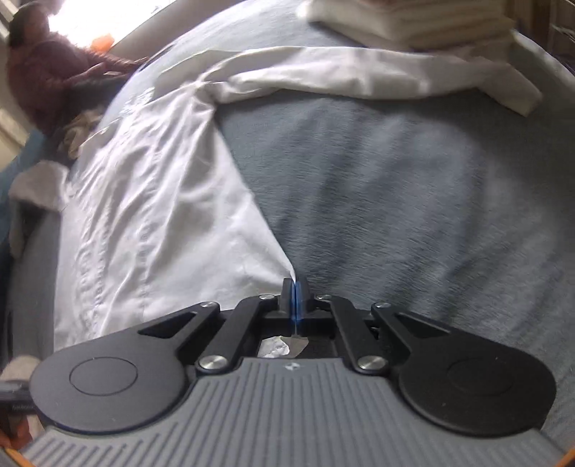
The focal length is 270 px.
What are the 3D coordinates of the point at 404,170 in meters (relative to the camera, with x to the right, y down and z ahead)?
(0.085, -0.047, 0.187)

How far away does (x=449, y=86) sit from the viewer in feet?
0.560

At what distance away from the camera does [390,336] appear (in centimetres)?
7.5

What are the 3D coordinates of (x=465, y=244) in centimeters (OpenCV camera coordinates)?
(11.1, 0.8, 14.7)

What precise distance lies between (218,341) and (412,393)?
0.051 m

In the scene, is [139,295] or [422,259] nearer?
[422,259]

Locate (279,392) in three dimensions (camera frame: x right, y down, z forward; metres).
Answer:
(-0.003, 0.034, 0.049)

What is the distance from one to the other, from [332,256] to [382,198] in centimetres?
5.6

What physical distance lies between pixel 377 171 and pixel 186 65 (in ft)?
1.368

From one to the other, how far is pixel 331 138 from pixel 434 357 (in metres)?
0.206

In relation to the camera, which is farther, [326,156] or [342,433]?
[326,156]

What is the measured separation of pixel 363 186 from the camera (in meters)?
0.194

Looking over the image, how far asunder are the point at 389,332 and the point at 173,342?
0.063m

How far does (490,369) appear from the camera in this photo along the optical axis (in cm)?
4.7

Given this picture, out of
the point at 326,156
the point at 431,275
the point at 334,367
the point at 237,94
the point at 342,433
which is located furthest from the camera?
the point at 237,94

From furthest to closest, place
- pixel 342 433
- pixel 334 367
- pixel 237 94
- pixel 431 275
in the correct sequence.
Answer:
1. pixel 237 94
2. pixel 431 275
3. pixel 334 367
4. pixel 342 433

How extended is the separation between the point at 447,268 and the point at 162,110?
0.476m

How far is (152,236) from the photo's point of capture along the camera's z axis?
260 mm

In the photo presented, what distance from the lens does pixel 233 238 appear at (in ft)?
0.691

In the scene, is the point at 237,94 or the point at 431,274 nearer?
the point at 431,274

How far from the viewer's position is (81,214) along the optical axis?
1.246 feet

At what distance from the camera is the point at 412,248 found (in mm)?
160

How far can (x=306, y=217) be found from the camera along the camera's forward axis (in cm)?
20.1
